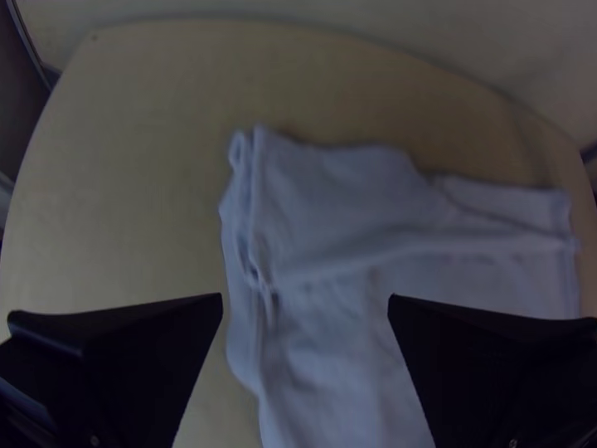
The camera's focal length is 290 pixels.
Prompt: How far does the camera sit from the spot at pixel (x=321, y=296)?
Response: 9.5in

Prompt: what depth is the spot at pixel (x=485, y=296) at
Response: 11.4in

Prompt: Verify: the spot at pixel (x=269, y=309) has smaller depth from the camera than the spot at pixel (x=462, y=60). (Y/N)
Response: Y

Prompt: How far into the scene is the spot at pixel (x=226, y=242), counting from the camera?
Response: 9.6in

Prompt: When you look at this picture and think about how far things are from the camera, which would you say is nearer, the spot at pixel (x=441, y=65) or the spot at pixel (x=275, y=343)?
Response: The spot at pixel (x=275, y=343)

